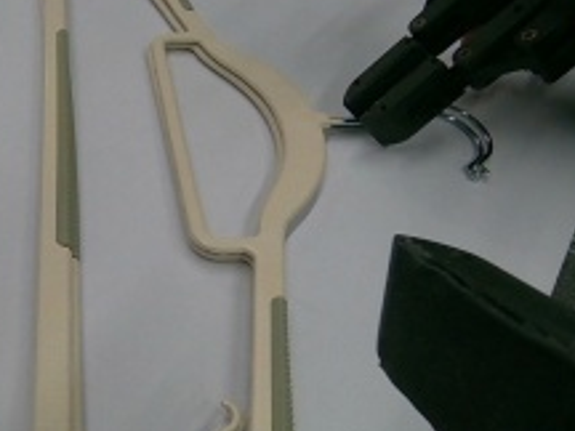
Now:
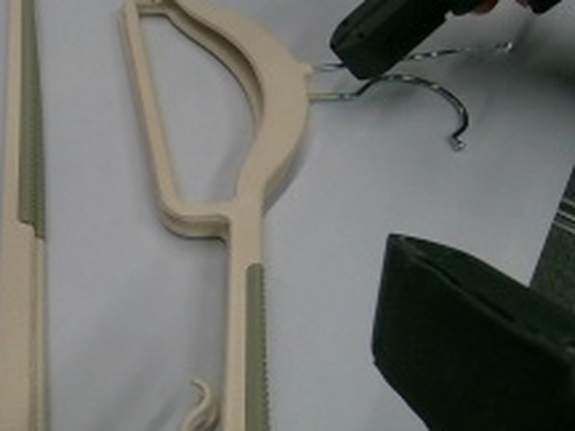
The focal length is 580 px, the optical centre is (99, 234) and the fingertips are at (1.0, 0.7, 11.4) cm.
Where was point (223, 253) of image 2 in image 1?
[248, 282]
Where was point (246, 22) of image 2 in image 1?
[267, 71]
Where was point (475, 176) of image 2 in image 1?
[493, 206]
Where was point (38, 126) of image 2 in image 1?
[73, 153]
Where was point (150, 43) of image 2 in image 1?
[177, 79]
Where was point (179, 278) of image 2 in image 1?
[208, 302]
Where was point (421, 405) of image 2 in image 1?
[429, 408]
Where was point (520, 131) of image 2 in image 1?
[536, 162]
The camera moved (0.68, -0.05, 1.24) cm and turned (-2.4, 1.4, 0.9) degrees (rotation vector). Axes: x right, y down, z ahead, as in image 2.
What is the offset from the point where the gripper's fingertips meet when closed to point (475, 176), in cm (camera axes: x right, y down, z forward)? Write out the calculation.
Match in image 1: (493, 206)
Lens distortion: small
Corrected for the turn = (493, 206) rotated by (2.4, -1.4, -0.9) degrees = (473, 176)
Disparity in x = 473 - 475 = -2 px, too small to triangulate
Depth by eye: about 23.7 cm
Right of the camera = (x - centre x) * depth / focal length = (475 - 99) * 23.7 / 580 = 15.4 cm
Down from the camera = (y - centre y) * depth / focal length = (176 - 234) * 23.7 / 580 = -2.4 cm
Offset = (right, down, depth) - fingertips = (15.4, -2.4, 23.7) - (1.0, 0.7, 11.4) = (14.4, -3.1, 12.3) cm
Between the fingers? no
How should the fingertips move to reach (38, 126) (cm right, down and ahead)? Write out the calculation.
Match in image 1: (73, 153)
Lens distortion: small
Corrected for the turn = (73, 153) rotated by (2.4, -1.4, -0.9) degrees = (57, 128)
Disparity in x = 57 - 38 = 19 px
Pixels from centre = 57 - 99 = -42 px
Depth = (focal length * move right - pixels from centre * move ahead) / disparity = (580 * 0.68 - (-42) * 1.24) / 19 = (394.4 - (-52.08)) / 19 = 446.48 / 19 = 23.5 cm
Right of the camera = (x - centre x) * depth / focal length = (38 - 99) * 23.5 / 580 = -2.5 cm
Down from the camera = (y - centre y) * depth / focal length = (126 - 234) * 23.5 / 580 = -4.4 cm
Offset = (right, down, depth) - fingertips = (-2.5, -4.4, 23.5) - (1.0, 0.7, 11.4) = (-3.5, -5.1, 12.1) cm
Between the fingers? no
